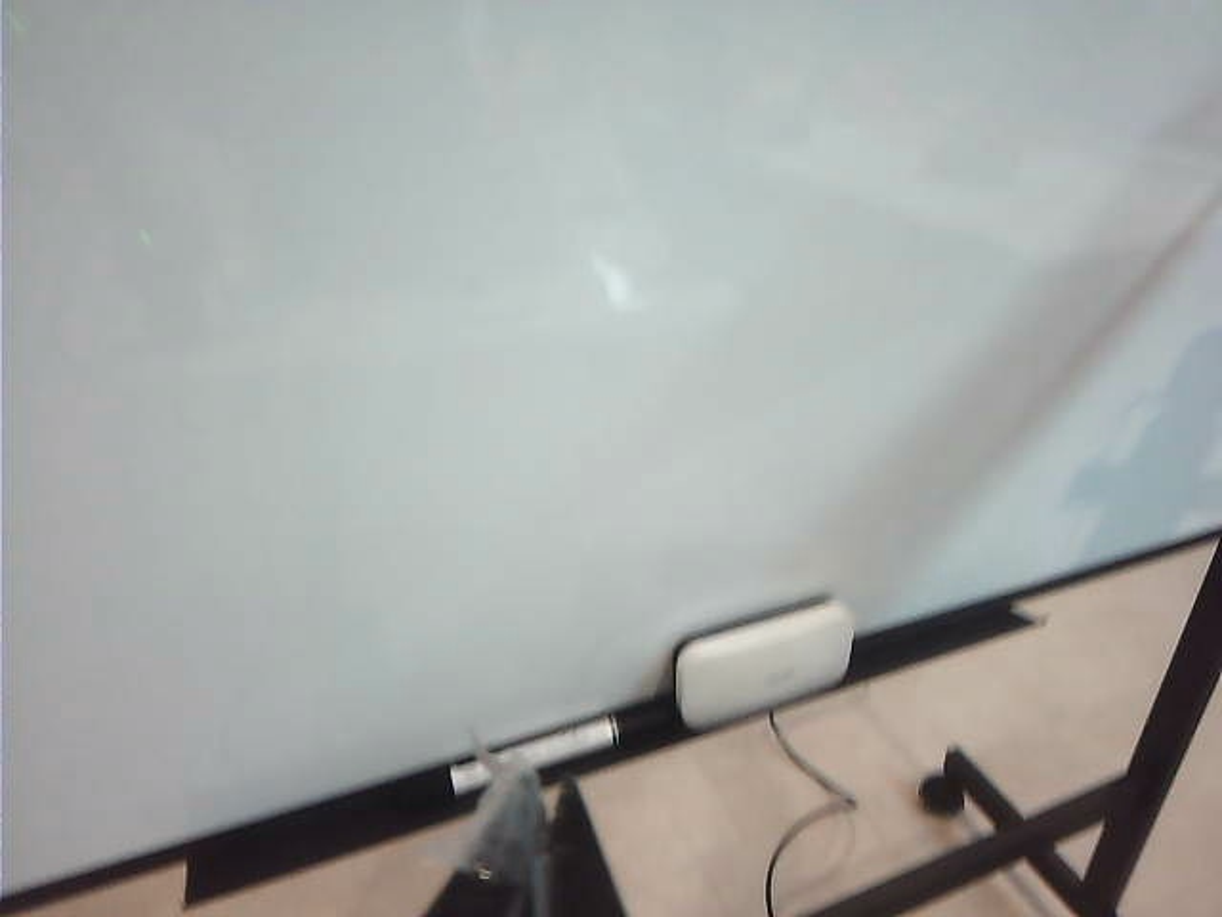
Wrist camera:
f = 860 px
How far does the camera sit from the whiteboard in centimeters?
The camera is 41.2 centimeters from the whiteboard.
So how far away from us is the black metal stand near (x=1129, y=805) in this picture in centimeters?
Depth: 97.4 centimeters.
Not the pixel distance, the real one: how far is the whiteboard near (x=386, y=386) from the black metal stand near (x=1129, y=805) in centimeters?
Best guess: 97.4 centimeters.
